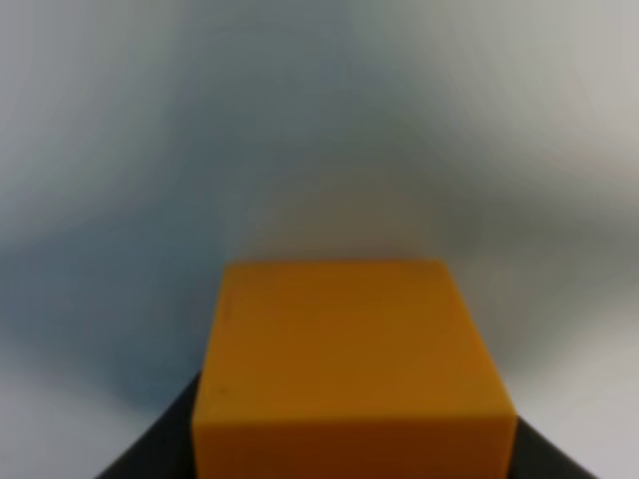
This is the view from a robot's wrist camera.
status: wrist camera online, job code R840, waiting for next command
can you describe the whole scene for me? an orange block fills the lower middle of the view, very close to the camera, with dark shapes on either side of it near the bottom edge. behind it is a very blurry pale surface with soft bluish-grey shading.
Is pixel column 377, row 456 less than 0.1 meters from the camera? Yes.
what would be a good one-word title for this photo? orange
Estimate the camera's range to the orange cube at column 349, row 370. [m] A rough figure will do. Roughly 0.08 meters.
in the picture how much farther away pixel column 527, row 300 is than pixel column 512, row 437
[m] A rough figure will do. Roughly 0.04 meters.
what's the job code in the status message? it's R840
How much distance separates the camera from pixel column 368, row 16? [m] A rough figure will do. Roughly 0.09 meters.
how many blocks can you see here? there's just one block.
